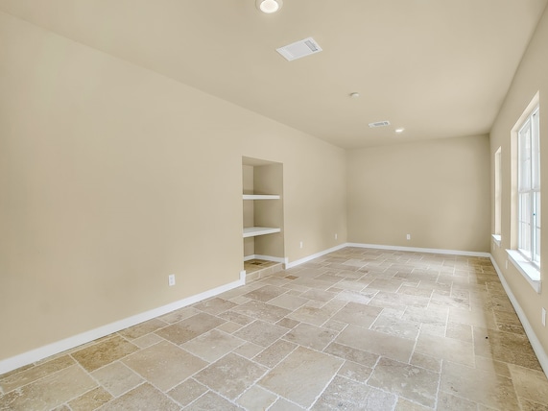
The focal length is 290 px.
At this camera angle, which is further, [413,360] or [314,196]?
[314,196]

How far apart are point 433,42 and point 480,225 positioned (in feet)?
16.1

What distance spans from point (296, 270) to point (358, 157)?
150 inches

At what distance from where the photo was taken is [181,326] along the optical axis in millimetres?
2840

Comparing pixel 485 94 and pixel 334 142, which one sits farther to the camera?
pixel 334 142

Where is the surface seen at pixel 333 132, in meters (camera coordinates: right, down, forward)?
(1.16, -1.44, 5.66)

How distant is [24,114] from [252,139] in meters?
2.67

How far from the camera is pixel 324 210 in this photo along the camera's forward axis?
6451mm

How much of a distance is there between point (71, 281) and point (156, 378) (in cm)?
113

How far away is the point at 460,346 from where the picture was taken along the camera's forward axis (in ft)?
7.99

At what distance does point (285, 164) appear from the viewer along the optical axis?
200 inches

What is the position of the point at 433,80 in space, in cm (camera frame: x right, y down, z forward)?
(181, -142, 327)

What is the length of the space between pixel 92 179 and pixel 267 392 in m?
2.24

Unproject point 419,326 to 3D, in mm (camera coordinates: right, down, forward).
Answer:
(1410, 1171, 2791)

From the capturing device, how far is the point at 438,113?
14.9 feet

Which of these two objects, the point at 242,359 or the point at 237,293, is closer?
the point at 242,359

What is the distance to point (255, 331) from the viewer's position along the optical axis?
2730mm

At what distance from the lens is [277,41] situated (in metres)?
2.50

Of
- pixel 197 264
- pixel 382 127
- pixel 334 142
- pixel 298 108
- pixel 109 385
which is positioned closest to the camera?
pixel 109 385

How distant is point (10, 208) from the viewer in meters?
2.16

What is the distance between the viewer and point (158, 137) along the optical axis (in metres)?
3.09

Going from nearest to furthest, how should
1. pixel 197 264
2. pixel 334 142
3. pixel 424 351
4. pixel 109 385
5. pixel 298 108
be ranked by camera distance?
pixel 109 385
pixel 424 351
pixel 197 264
pixel 298 108
pixel 334 142

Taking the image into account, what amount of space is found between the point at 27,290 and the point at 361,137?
19.1 ft
